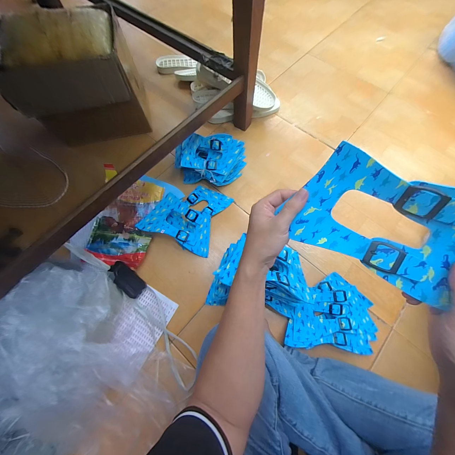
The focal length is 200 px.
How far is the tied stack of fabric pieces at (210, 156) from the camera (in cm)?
63.4
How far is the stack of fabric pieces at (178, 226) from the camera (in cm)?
60.4
